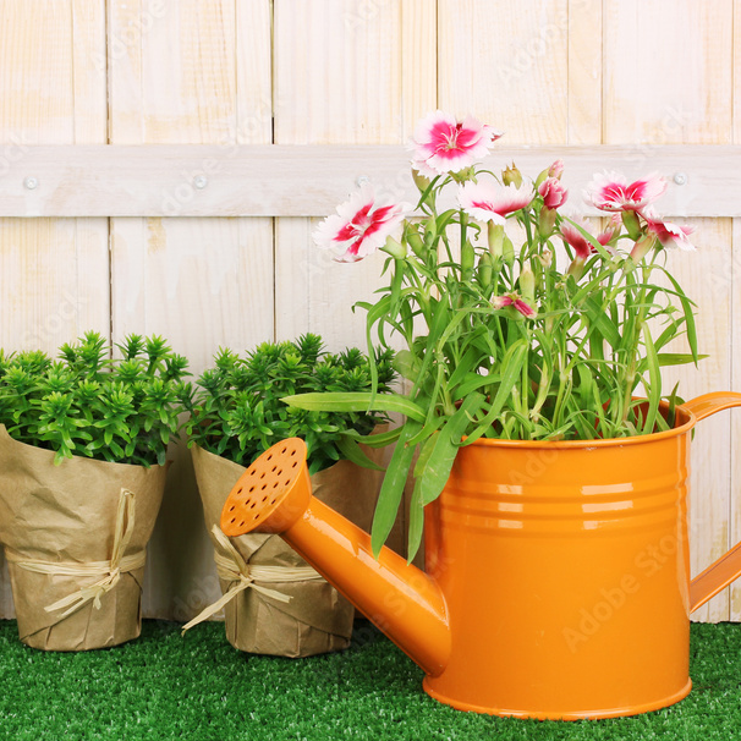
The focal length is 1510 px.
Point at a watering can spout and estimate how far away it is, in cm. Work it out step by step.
Location: (341, 554)
Opposite edges: (246, 471), (449, 649)
Span in the image = sqrt((449 - 246)**2 + (649 - 471)**2) = 270 px
Real span ~ 12.2 cm
Depth = focal length * real span / span in the image = 1510 * 12.2 / 270 = 68.2 cm
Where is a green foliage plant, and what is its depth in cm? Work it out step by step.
Location: (510, 311)
Opposite edges: (290, 402), (690, 230)
Span in the image = sqrt((690 - 290)**2 + (402 - 230)**2) = 435 px
Real span ~ 19.6 cm
Depth = focal length * real span / span in the image = 1510 * 19.6 / 435 = 68.0 cm
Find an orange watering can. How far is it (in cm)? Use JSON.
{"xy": [534, 564], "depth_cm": 66.9}
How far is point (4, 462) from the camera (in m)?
0.759
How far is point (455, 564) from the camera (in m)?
0.689
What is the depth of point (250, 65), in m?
0.819
